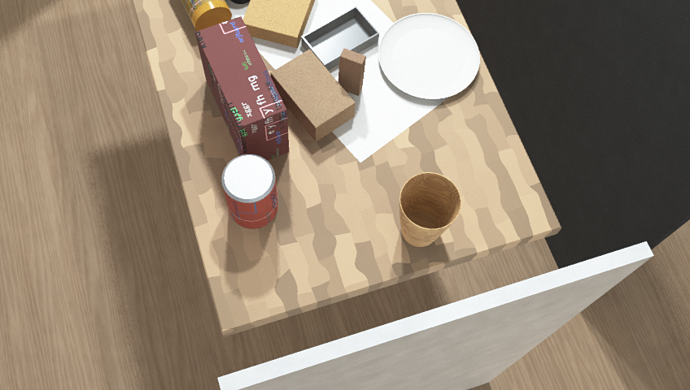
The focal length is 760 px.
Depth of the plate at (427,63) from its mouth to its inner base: 1.0 cm
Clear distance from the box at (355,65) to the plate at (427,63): 4.1 cm
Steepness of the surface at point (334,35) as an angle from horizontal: 0°
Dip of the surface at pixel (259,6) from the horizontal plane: 0°
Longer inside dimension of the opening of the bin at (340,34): 10.6 cm
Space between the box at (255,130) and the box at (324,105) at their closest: 1.9 cm
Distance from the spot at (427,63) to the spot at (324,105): 20.7 cm
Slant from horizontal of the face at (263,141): 90°
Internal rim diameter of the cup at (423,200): 8.3 cm
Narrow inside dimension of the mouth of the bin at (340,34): 6.1 cm
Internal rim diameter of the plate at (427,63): 16.5 cm
